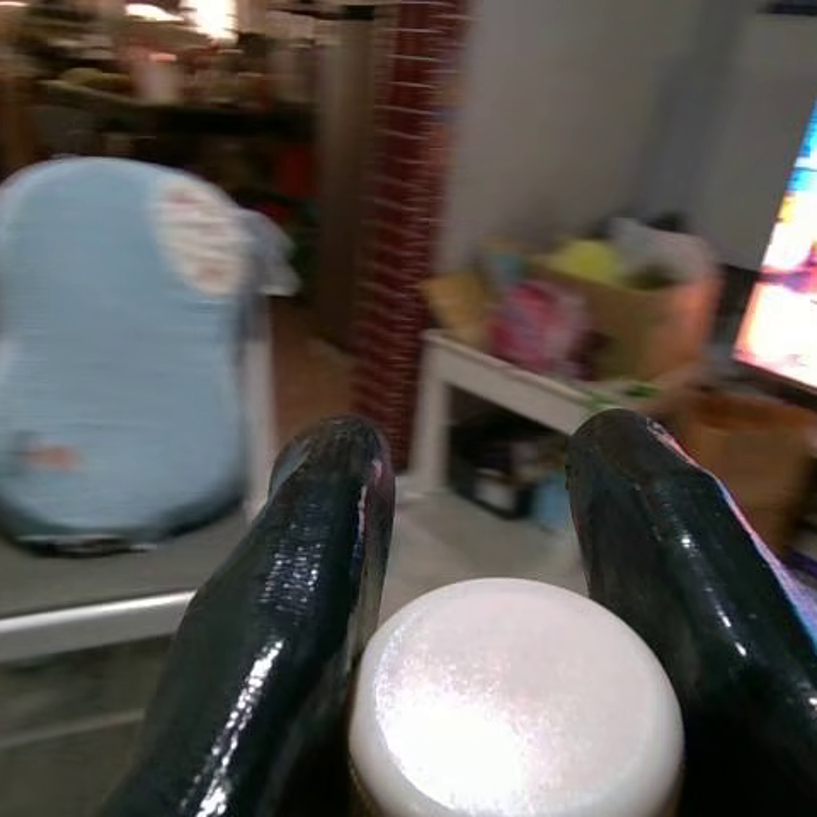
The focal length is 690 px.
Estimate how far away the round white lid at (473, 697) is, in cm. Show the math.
Real size ≈ 2.9 cm
Endpoints: (356, 697), (674, 697)
Apparent size = 674 - 356 = 318 px
Distance from the camera = focal length * real size / apparent size = 690 * 2.9 / 318 = 6.3 cm
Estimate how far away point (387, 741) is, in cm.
5.8
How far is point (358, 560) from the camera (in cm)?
6.7
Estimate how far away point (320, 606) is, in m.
0.06
